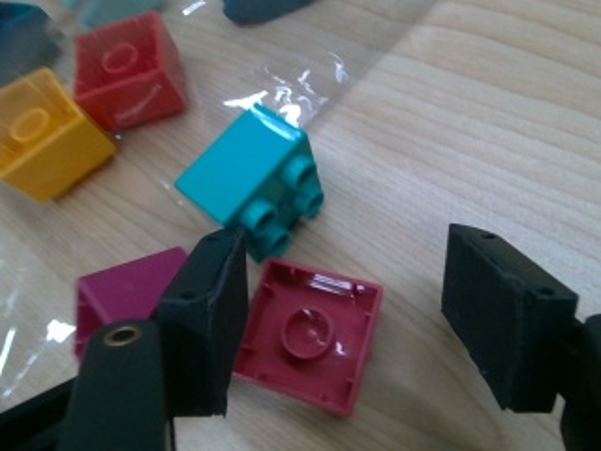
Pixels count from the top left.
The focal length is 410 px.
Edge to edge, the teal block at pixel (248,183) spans three centimetres.
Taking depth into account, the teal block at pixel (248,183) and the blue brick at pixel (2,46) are fourteen centimetres apart.
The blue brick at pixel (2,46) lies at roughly sixteen centimetres from the camera.
